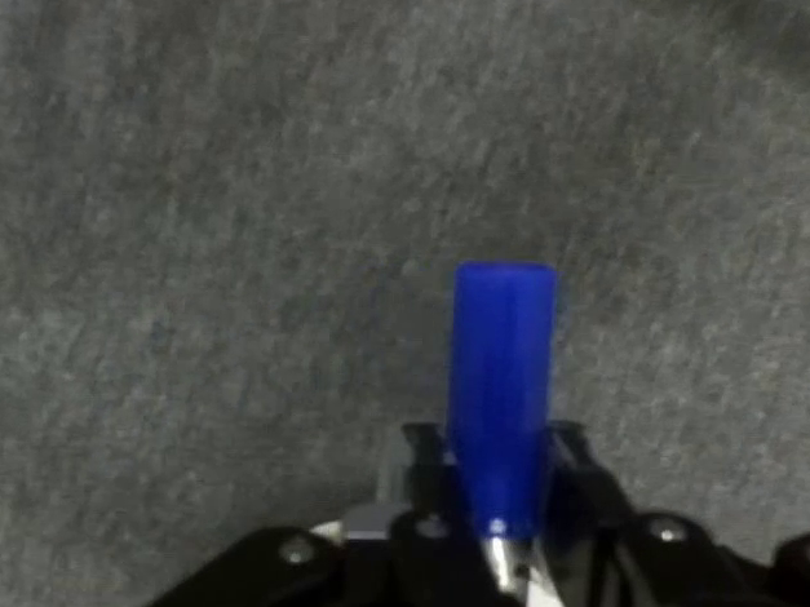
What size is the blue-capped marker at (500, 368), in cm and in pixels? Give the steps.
Physical span ≈ 4.7 cm
Opposite edges: (492, 538), (505, 263)
Span in the image = √((505 - 492)² + (538 - 263)²) = 275 px
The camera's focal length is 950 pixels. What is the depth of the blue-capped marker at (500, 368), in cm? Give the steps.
Distance from the camera = focal length · physical span / span in the image = 950 · 4.7 / 275 = 16.2 cm
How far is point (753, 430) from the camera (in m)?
0.21
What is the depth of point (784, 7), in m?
0.20
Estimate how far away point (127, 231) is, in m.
0.19
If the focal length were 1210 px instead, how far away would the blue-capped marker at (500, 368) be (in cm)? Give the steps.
Distance from the camera = focal length · physical span / span in the image = 1210 · 4.7 / 275 = 20.7 cm
